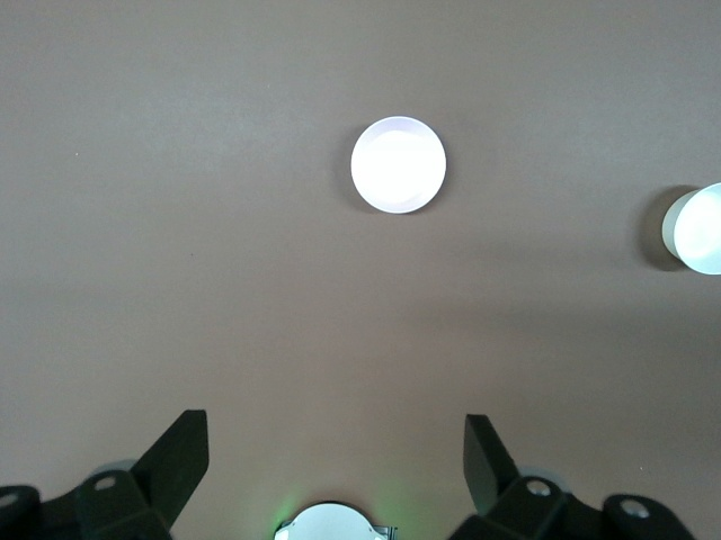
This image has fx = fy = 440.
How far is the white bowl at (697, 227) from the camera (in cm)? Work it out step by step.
Physical size ≈ 9.9 cm
Edge pixels: (690, 191), (690, 268)
Apparent size = 268 - 191 = 77 px
Distance = focal length × physical size / apparent size = 440 × 9.9 / 77 = 56.6 cm
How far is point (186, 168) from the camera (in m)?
0.608
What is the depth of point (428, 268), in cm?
62.3
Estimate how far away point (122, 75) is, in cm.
58.5
